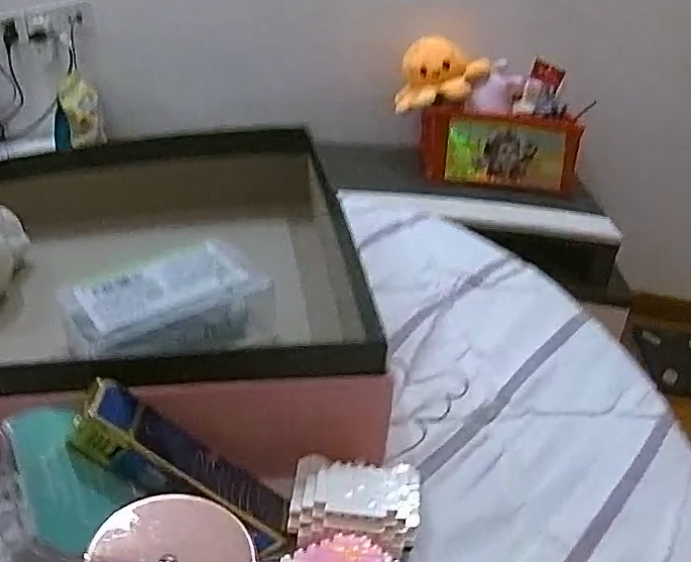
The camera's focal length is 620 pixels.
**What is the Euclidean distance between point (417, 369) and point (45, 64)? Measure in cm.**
138.8 cm

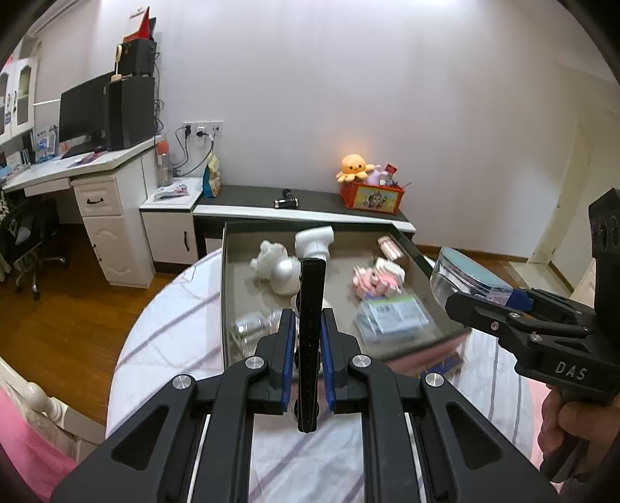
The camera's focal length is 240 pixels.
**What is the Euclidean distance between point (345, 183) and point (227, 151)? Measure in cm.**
71.0 cm

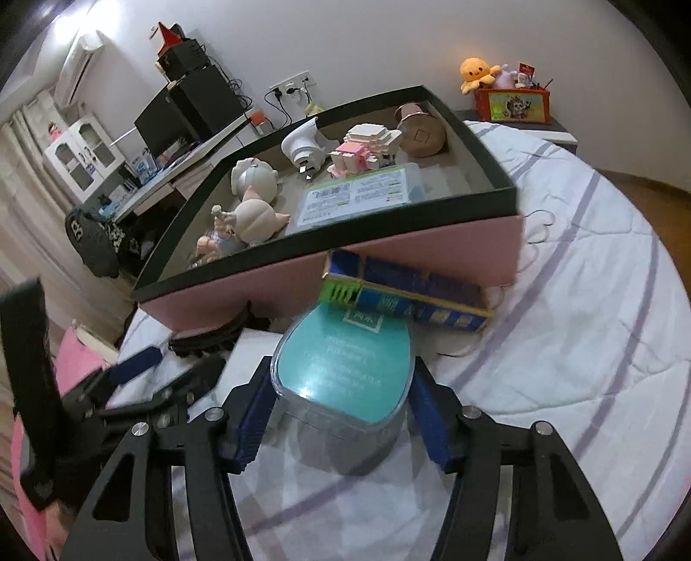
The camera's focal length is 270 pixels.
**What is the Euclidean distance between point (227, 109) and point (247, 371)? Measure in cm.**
142.8 cm

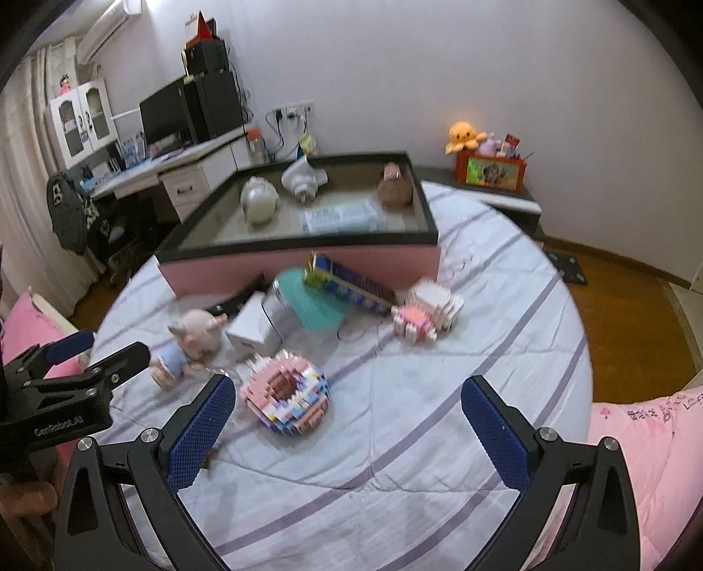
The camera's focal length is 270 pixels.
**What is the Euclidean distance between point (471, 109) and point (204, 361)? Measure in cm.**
145.3 cm

